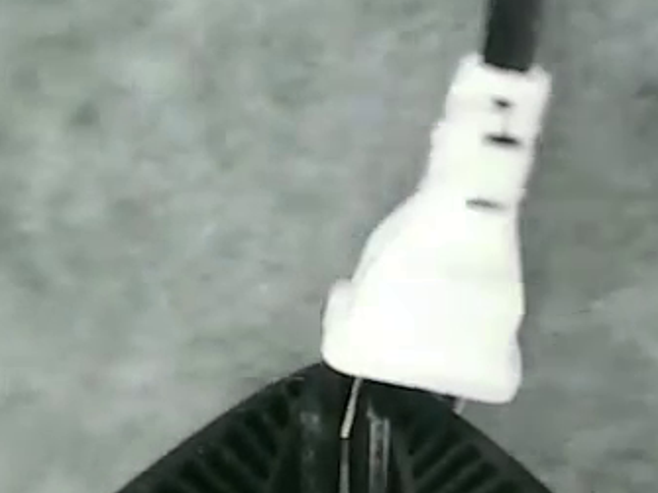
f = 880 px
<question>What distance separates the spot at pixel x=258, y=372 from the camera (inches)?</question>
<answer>4.1</answer>
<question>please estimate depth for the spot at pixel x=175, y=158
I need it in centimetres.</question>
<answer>9.4</answer>
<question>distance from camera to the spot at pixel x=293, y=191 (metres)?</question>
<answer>0.096</answer>
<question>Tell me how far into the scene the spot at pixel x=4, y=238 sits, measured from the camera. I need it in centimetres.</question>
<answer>9.7</answer>
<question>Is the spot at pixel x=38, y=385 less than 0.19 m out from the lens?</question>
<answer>yes</answer>
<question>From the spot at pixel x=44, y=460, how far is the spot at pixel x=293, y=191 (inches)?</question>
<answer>1.8</answer>
